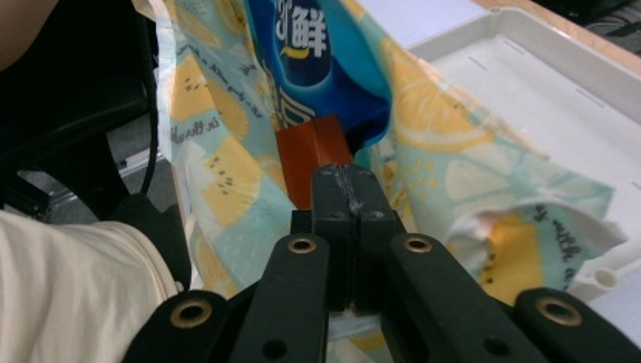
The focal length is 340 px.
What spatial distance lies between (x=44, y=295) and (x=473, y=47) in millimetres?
544

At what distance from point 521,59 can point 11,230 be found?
57.7cm

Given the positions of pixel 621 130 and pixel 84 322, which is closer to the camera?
pixel 84 322

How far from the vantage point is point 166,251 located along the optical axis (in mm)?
393

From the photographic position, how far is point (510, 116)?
1.235ft

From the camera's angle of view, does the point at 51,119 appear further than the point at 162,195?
No

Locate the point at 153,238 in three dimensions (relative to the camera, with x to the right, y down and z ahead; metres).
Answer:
(-0.204, 0.070, 0.410)

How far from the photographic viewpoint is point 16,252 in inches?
10.93

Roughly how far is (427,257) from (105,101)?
1.648ft

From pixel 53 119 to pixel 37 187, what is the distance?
4.064 feet

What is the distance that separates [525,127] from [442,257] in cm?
36.5

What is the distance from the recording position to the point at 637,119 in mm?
342

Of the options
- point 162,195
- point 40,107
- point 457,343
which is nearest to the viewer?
point 457,343

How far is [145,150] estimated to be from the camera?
143.9 centimetres

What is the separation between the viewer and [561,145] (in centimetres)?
34.3

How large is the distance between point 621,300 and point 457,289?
0.300m

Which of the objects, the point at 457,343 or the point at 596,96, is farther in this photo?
the point at 596,96

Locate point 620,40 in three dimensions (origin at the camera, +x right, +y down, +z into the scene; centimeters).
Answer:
(119.0, -55.8, 132.6)

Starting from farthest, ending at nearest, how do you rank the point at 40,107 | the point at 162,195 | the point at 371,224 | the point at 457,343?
1. the point at 162,195
2. the point at 40,107
3. the point at 371,224
4. the point at 457,343

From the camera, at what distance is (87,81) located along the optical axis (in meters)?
0.482

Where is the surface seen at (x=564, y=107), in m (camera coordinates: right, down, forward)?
(0.271, -0.082, 0.370)

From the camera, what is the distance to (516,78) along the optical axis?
0.407 m

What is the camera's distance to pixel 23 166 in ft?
1.411
